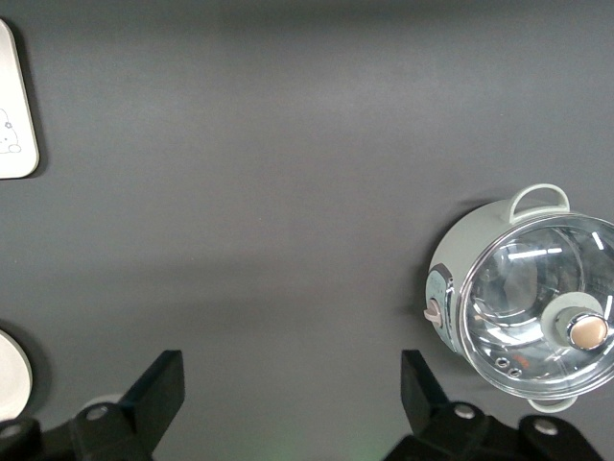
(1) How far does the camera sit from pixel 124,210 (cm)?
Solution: I'd say 56cm.
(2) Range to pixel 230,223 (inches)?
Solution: The camera is 22in from pixel 230,223.
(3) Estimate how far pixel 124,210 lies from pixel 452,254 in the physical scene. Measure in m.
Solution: Just about 0.48m.
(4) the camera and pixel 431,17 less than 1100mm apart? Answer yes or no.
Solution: yes
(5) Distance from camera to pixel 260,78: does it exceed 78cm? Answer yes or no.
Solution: no
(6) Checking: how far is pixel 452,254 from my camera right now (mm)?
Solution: 496mm, roughly.
